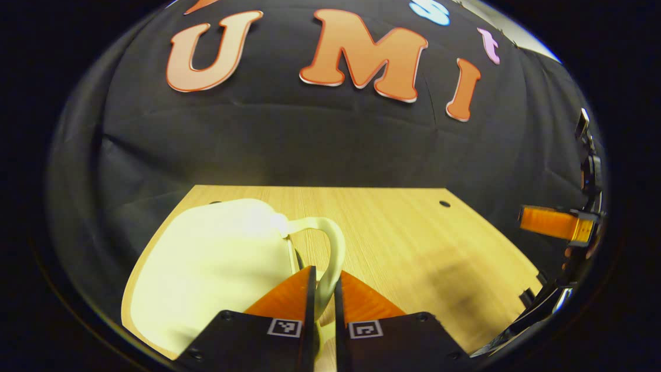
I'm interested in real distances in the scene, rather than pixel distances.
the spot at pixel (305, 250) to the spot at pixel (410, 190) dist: 0.575 m
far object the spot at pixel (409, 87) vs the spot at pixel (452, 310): The spot at pixel (409, 87)
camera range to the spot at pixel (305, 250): 0.452 m
